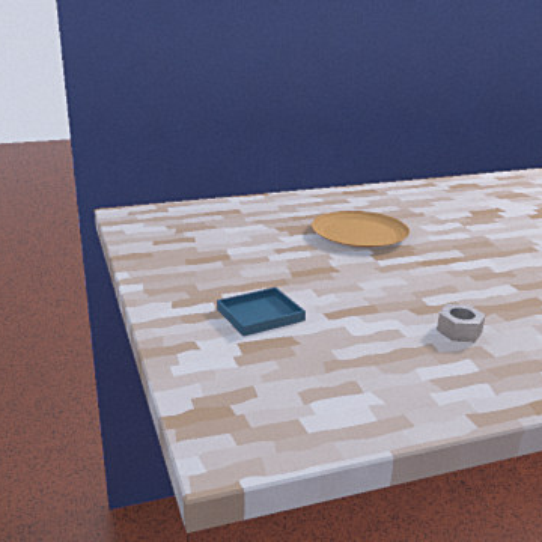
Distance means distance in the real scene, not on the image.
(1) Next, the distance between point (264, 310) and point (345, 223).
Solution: 28 cm
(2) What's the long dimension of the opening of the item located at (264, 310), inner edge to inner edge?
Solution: 7 cm
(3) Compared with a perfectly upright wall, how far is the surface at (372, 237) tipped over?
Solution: 87°
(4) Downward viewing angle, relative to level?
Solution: 25°
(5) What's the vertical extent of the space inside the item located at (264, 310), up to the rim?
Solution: 1 cm
